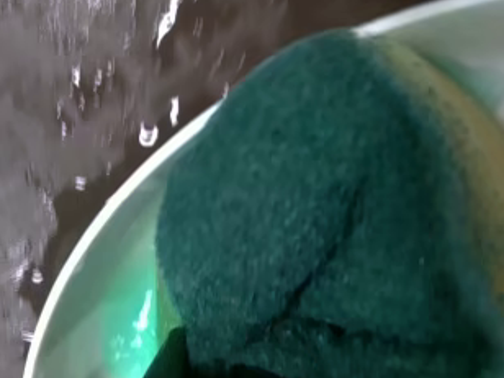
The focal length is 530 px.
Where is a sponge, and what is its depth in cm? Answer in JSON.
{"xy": [337, 257], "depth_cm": 7.8}
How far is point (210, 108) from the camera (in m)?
0.095
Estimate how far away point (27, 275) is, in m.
0.111
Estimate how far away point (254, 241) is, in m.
0.079
